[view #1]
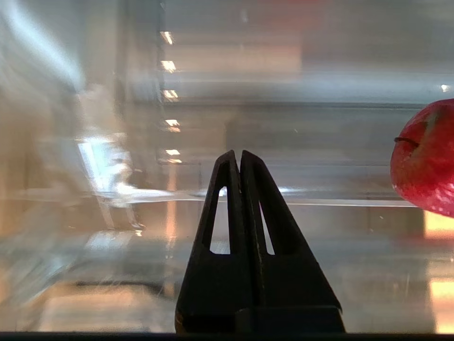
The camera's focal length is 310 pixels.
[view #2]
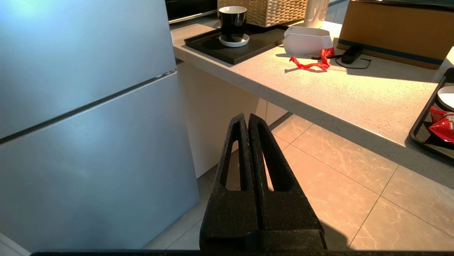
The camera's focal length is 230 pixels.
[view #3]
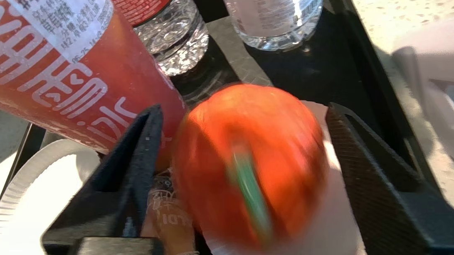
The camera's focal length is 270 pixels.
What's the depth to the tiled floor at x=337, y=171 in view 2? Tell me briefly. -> Estimated at 52.3 in.
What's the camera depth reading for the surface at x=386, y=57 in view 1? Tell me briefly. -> About 10.8 in.
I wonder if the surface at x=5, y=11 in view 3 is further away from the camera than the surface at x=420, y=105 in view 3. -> No
